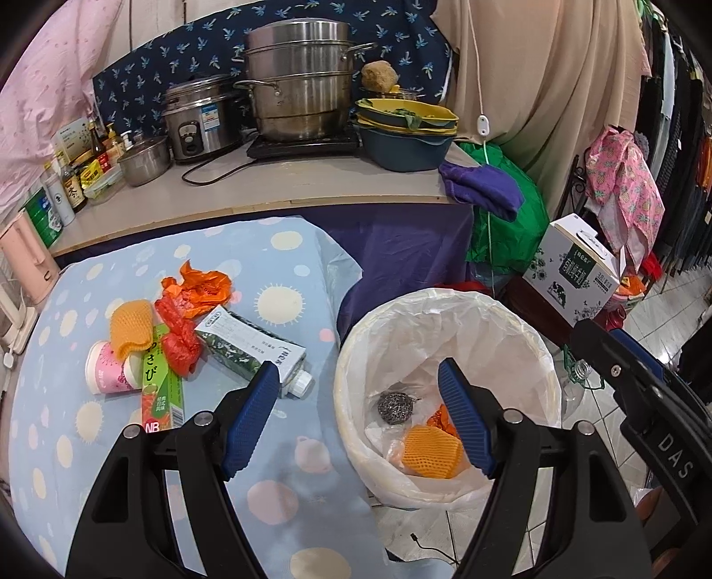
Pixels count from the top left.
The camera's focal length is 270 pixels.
the bin at (352, 383) range from camera:
11 inches
distance from camera to the point at (531, 254):
27 inches
measured depth of the point at (497, 328):
13 inches
